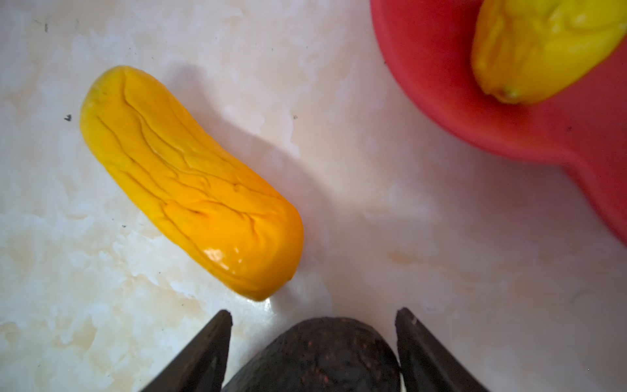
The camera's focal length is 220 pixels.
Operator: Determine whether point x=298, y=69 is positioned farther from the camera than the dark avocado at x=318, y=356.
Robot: yes
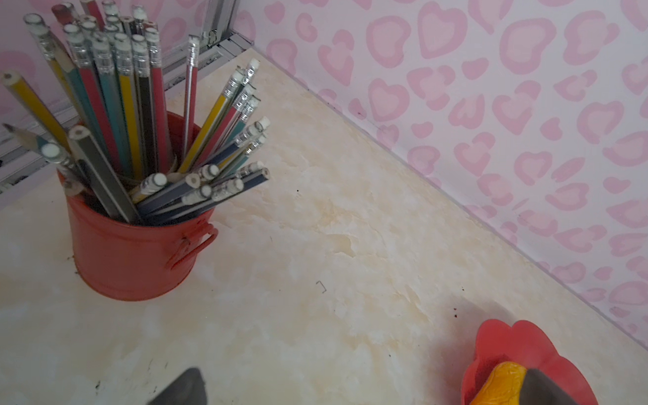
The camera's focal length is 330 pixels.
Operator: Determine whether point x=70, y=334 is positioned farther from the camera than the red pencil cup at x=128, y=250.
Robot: yes
